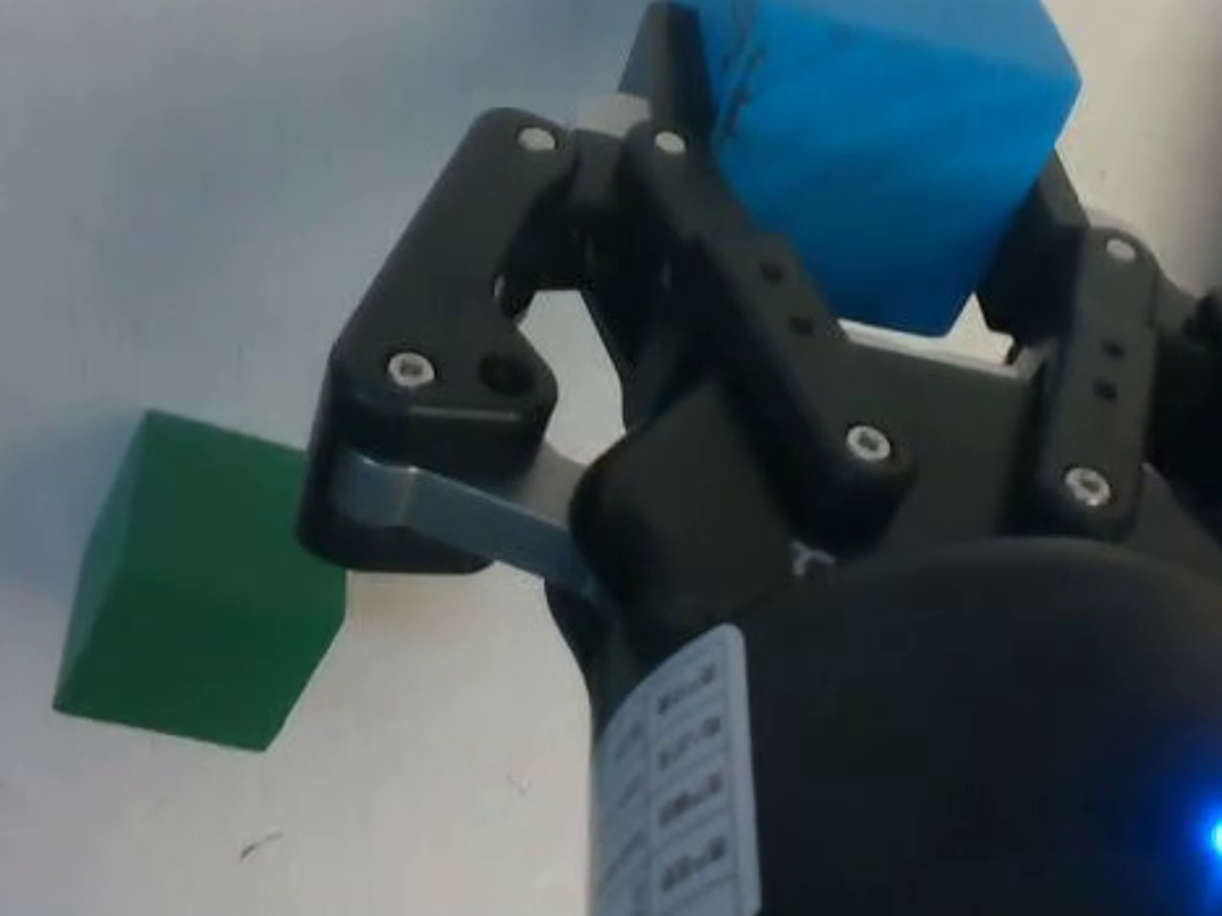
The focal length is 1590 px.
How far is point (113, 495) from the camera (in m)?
0.37
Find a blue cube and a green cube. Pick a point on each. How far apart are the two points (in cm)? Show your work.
Blue cube: pixel (893, 74), depth ≈ 19.2 cm
Green cube: pixel (202, 629), depth ≈ 34.0 cm
Offset across the image ≈ 15.5 cm
Depth offset = 34.0 - 19.2 = 14.8 cm
Total distance = √(offset across the image² + depth offset²) = √(15.5² + 14.8²) = 21.4 cm
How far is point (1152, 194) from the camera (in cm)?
36.0
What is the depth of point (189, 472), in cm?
35.7
